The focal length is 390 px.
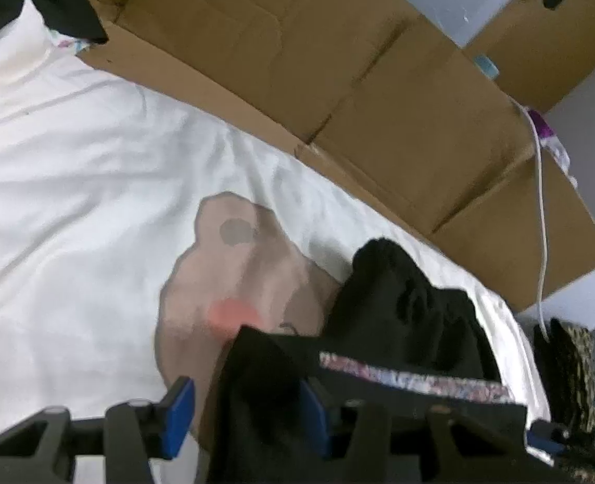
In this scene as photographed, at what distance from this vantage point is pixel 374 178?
1.657ft

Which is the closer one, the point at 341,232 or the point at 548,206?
the point at 341,232

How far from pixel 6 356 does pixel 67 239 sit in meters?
0.077

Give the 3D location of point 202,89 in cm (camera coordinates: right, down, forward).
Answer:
(-10.8, -18.6, 42.6)

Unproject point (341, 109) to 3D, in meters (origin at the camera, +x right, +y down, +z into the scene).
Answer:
(0.058, -0.166, 0.459)

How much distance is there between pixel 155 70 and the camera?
1.303ft

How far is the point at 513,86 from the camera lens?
65.5 cm

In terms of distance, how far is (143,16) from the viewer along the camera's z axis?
404 millimetres

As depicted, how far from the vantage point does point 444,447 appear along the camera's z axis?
0.070 metres

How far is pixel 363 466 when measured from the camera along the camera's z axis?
6.5 cm

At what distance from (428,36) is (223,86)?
0.263m

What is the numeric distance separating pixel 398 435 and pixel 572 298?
2.104 ft

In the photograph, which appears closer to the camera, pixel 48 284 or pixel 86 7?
pixel 48 284

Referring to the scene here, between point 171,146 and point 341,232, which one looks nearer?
point 171,146

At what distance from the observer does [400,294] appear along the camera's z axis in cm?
28.6

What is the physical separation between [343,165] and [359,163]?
0.022m

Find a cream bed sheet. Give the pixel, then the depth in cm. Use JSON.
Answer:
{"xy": [42, 178], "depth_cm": 19.7}

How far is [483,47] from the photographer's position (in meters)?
0.620
